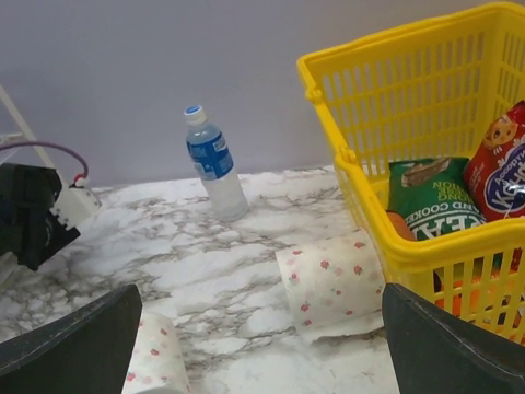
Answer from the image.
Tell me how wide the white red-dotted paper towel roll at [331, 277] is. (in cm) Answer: Approx. 11.1 cm.
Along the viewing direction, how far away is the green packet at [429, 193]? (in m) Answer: Approx. 0.590 m.
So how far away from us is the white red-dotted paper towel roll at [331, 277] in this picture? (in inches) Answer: Approx. 19.6 in.
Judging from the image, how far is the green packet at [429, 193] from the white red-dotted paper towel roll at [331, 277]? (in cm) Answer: Approx. 20.3 cm.
